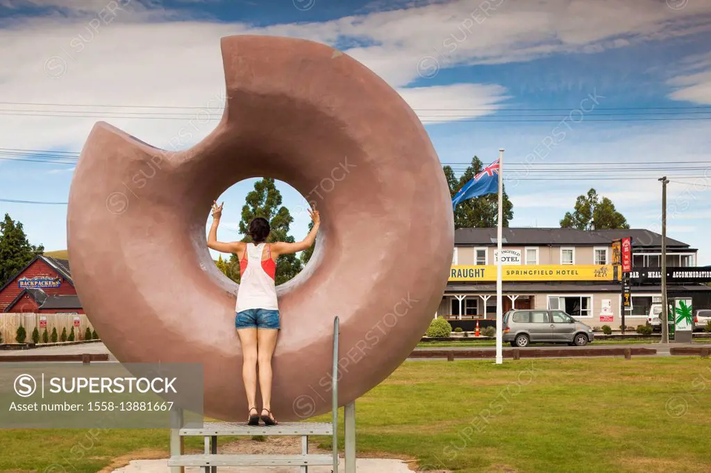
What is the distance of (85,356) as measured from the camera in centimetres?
2039

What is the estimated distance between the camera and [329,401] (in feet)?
20.9

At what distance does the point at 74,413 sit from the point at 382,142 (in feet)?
27.4

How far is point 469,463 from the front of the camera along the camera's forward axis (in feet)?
26.0

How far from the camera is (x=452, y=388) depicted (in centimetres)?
1440

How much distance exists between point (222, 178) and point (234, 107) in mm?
746

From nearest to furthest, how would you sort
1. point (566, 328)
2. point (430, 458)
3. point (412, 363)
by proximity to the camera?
point (430, 458) < point (412, 363) < point (566, 328)

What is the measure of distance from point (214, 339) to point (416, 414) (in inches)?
230

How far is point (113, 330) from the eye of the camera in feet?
20.5

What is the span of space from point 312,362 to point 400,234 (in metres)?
1.28

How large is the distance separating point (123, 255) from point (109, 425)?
5590 mm

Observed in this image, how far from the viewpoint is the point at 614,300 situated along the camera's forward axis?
39.5 meters

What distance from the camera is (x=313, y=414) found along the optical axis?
648cm

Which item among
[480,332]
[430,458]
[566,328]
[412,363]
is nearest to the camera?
[430,458]

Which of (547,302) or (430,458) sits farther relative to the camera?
(547,302)

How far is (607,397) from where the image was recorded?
12984mm

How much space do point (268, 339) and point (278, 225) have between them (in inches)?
705

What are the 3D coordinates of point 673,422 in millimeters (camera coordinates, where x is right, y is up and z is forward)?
(4352, -2539, 10344)

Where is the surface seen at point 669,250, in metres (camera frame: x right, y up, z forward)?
(18.01, -0.78, 43.38)

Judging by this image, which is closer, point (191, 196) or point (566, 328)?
point (191, 196)

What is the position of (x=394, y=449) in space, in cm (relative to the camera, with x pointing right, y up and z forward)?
(46, -247, 880)

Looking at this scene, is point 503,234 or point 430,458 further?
point 503,234

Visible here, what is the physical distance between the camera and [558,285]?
1567 inches
